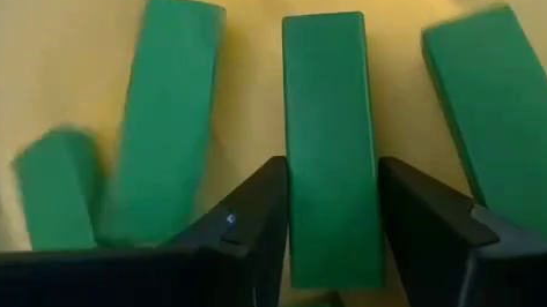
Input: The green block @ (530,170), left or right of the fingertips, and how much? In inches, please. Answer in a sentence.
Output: Seen from the wrist camera, the green block @ (530,170) is offset from the fingertips by 1.5 inches to the right.
